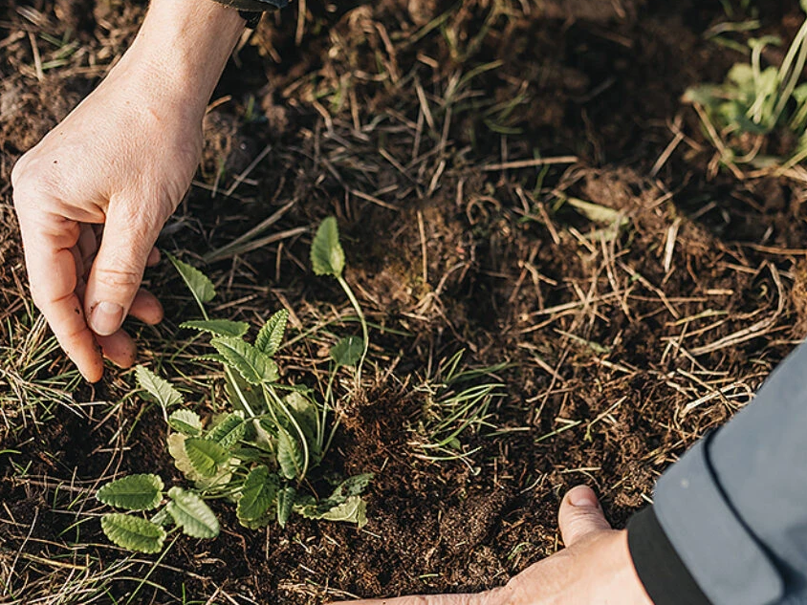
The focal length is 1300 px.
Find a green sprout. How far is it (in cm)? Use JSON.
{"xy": [236, 442], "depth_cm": 65.6}
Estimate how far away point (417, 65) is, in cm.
82.5
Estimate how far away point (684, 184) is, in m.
0.807
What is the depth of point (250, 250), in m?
0.754
